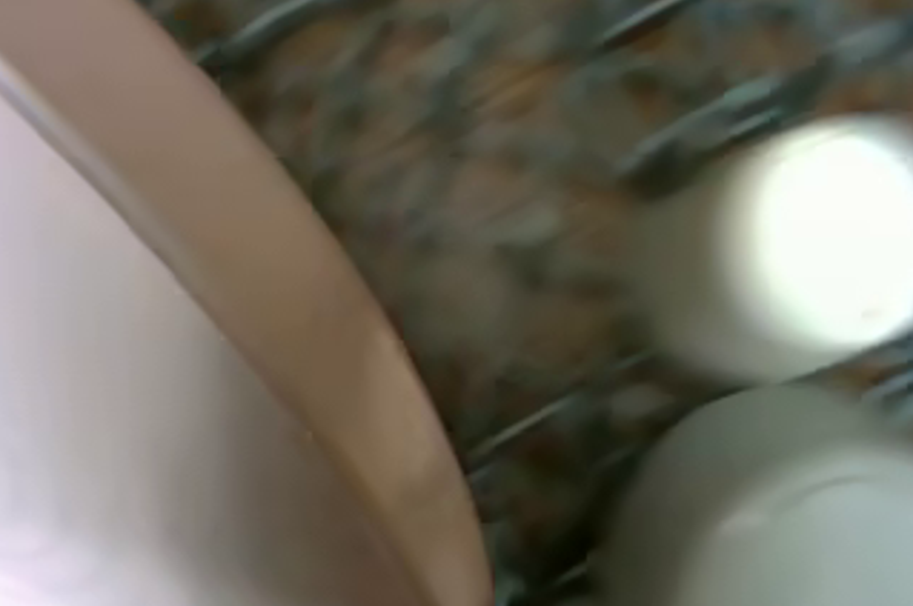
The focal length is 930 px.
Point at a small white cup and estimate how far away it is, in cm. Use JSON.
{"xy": [802, 252], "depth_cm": 22.5}
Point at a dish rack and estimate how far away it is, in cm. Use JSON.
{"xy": [505, 15], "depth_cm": 33.2}
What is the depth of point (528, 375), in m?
0.327
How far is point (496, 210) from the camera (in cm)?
33.2
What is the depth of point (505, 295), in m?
0.330
